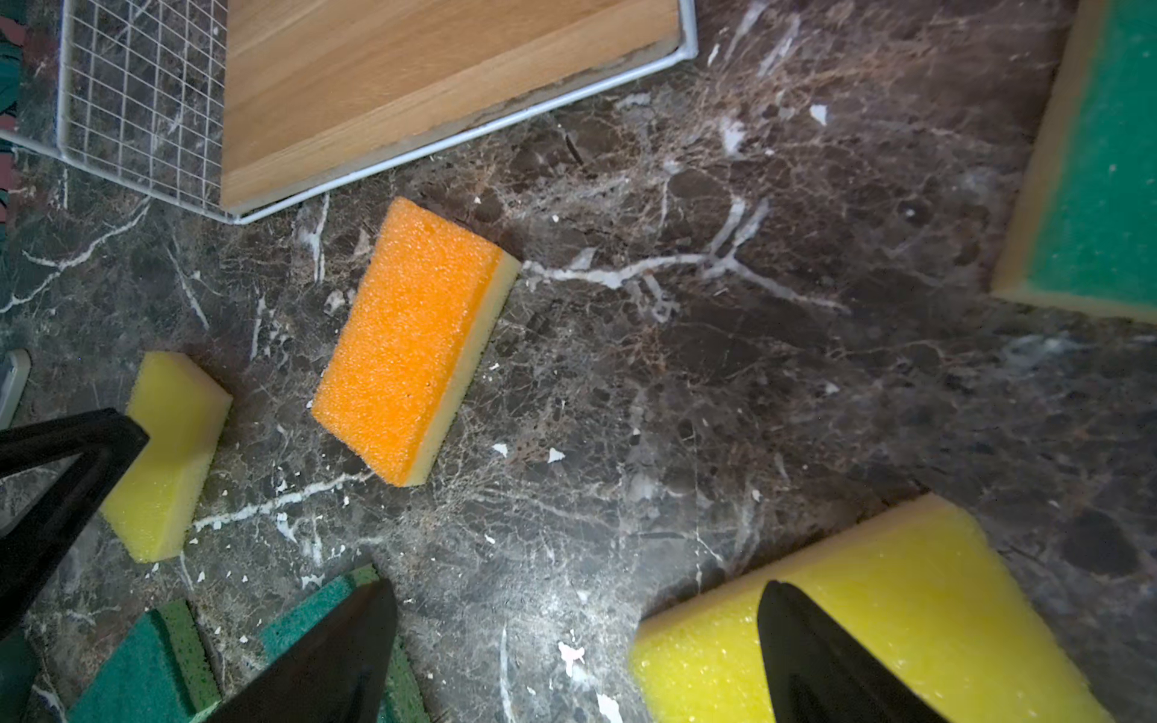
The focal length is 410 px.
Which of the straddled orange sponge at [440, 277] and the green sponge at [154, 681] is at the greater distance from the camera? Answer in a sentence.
Ranking the straddled orange sponge at [440, 277] and the green sponge at [154, 681] by depth, the farther comes out as the green sponge.
